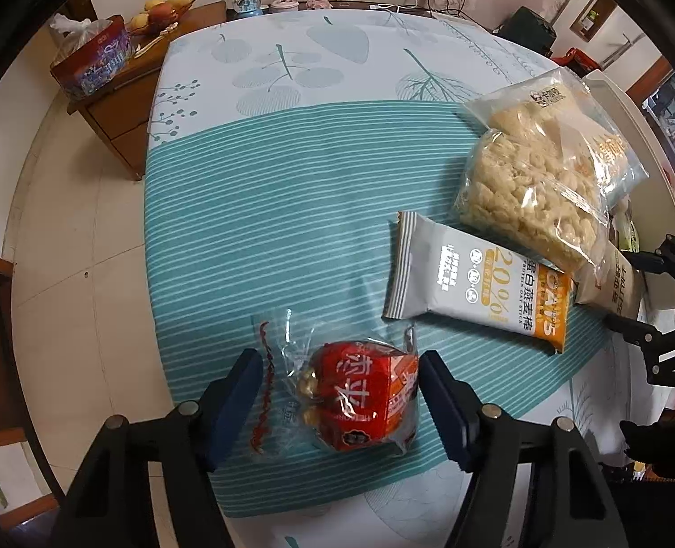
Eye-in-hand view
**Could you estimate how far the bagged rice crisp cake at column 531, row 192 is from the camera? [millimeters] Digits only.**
113

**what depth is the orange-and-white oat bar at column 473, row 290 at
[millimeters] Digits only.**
116

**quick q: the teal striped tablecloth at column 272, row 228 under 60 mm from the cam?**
No

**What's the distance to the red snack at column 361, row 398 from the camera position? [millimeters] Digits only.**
89

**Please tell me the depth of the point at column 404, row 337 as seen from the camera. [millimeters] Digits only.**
126

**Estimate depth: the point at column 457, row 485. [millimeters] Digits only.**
108

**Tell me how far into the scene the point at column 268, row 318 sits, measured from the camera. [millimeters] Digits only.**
122

